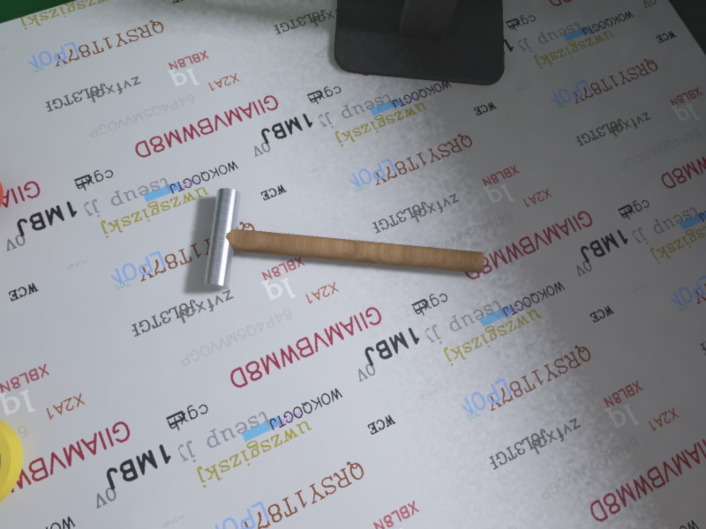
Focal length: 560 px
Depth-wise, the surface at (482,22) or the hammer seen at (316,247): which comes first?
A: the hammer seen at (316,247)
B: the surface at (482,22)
A
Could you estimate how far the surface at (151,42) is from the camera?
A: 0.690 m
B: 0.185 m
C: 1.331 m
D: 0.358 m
A
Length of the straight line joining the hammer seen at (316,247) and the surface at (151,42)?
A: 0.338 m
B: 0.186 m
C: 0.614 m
A
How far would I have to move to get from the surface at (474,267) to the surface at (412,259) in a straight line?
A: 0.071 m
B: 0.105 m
A
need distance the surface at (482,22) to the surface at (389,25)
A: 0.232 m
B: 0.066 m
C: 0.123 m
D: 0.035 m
C
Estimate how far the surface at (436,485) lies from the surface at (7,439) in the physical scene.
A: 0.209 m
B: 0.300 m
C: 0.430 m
C
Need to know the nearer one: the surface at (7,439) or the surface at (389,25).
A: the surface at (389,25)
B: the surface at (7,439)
B
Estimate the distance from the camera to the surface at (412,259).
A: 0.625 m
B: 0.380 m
A
